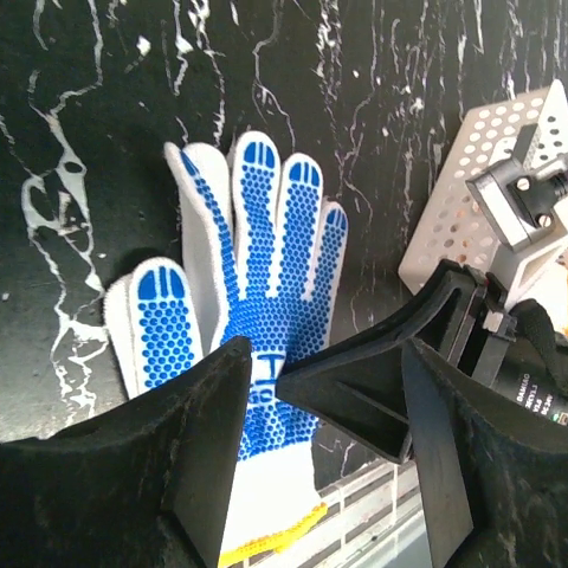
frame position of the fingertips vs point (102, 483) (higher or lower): higher
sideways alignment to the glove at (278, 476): left by 27 mm
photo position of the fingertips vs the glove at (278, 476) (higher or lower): higher
